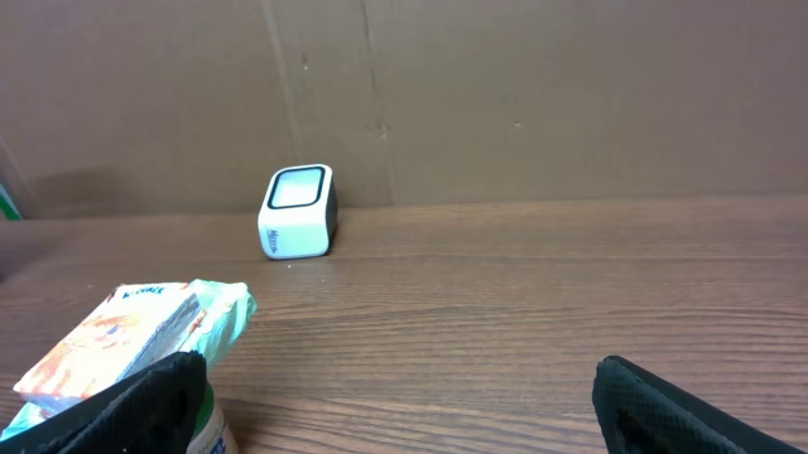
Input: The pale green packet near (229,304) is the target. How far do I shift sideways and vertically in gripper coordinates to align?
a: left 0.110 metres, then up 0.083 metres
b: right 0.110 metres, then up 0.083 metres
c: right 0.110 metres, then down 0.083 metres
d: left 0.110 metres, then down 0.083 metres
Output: d: left 0.110 metres, then down 0.083 metres
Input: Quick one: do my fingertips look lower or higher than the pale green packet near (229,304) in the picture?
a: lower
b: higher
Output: a: lower
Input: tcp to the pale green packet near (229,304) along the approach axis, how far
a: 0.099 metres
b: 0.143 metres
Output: b: 0.143 metres
